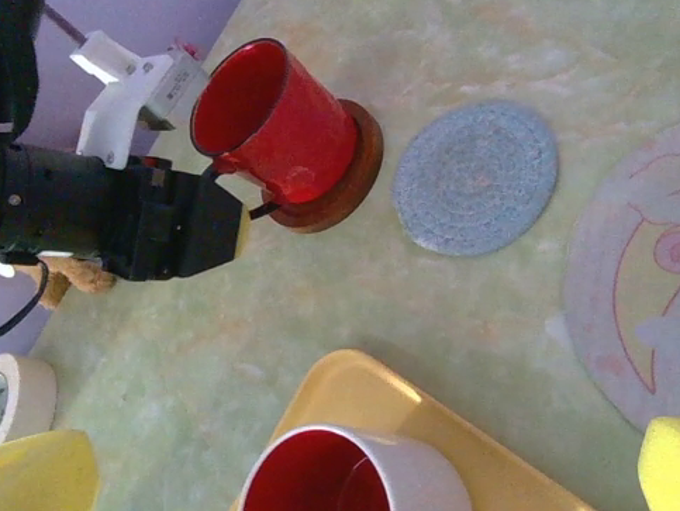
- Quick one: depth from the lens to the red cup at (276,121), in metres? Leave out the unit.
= 0.333
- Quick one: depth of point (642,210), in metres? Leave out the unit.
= 0.273
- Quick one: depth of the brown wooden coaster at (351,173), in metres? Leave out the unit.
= 0.387
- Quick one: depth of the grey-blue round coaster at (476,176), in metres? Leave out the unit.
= 0.334
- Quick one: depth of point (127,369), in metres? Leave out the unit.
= 0.482
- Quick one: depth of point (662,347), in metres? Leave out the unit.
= 0.248
